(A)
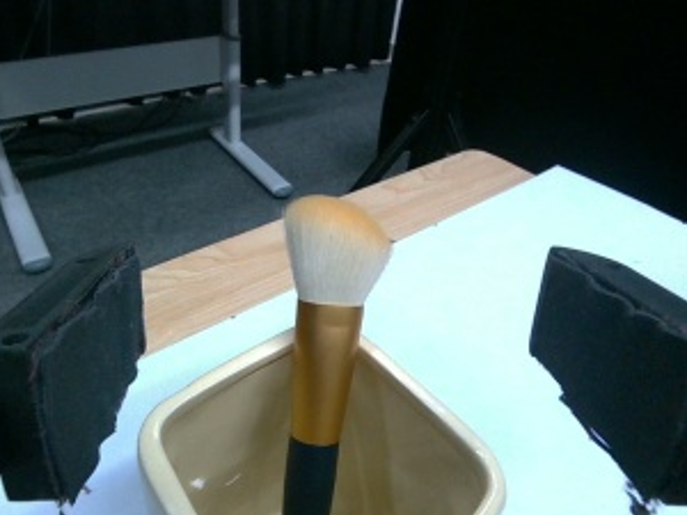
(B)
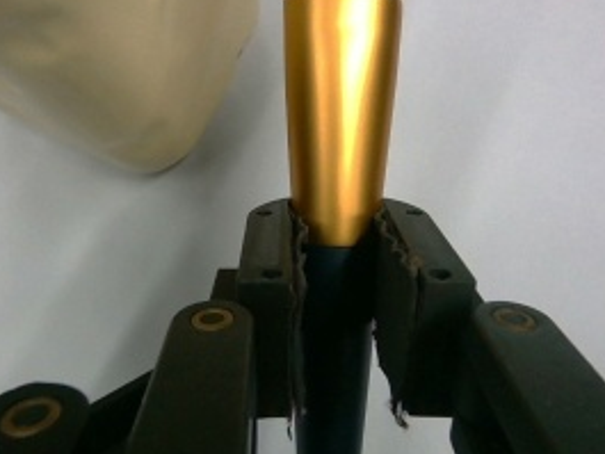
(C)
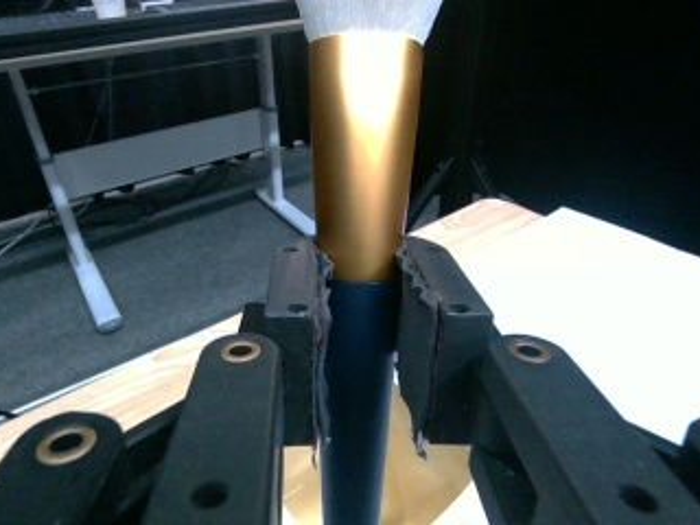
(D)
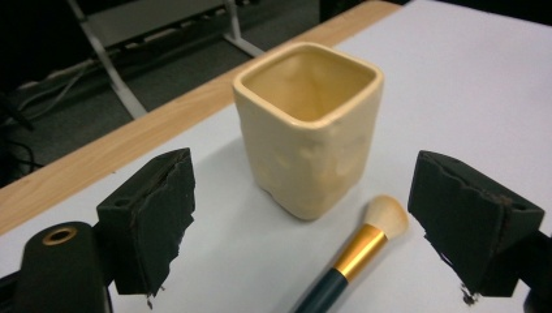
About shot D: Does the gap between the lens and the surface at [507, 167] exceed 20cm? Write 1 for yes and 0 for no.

1

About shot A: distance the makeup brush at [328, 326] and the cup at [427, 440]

about 5cm

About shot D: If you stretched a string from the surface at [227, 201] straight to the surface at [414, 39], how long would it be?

about 38cm

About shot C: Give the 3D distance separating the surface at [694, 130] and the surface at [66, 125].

about 177cm

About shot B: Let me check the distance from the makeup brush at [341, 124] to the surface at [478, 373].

about 4cm

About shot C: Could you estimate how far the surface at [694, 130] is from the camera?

about 90cm

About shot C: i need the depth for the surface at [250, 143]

about 173cm

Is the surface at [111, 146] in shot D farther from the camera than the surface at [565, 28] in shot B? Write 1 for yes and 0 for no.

1

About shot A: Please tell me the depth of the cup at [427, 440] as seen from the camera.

about 16cm

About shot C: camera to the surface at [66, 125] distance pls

about 159cm

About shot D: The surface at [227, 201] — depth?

about 26cm

